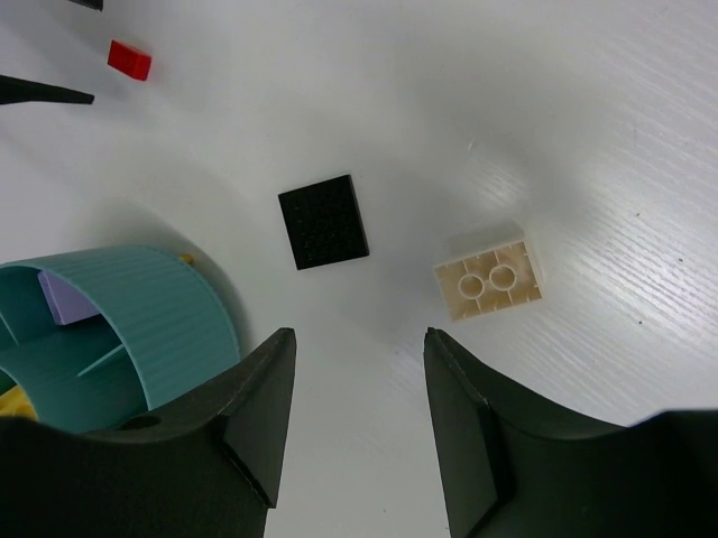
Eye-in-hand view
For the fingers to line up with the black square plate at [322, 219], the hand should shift 2 centimetres left.
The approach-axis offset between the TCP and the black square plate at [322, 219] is 11 centimetres.
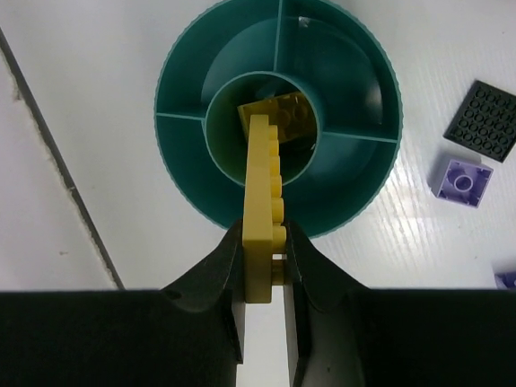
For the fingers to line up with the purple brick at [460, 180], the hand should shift 15 centimetres right.
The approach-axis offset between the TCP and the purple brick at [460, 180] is 9 centimetres.
